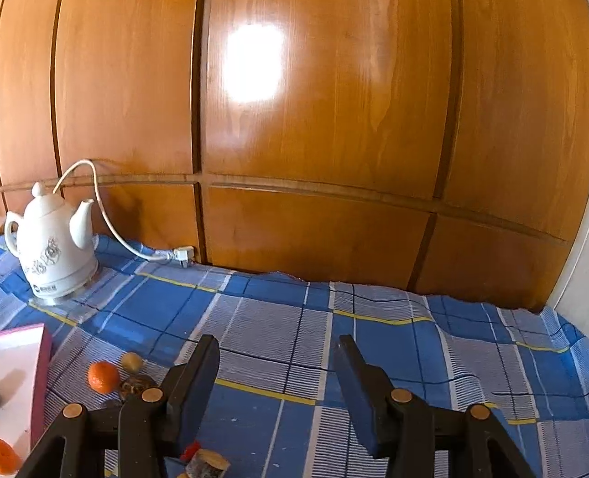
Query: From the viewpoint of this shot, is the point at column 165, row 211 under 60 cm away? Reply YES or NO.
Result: YES.
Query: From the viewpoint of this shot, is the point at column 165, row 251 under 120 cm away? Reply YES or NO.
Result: YES.
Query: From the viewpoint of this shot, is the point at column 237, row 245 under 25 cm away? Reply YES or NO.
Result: NO.
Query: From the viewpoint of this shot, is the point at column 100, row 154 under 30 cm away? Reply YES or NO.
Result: NO.
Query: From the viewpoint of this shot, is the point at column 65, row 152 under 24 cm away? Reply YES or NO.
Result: NO.
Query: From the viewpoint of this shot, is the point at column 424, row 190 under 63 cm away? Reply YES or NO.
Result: YES.
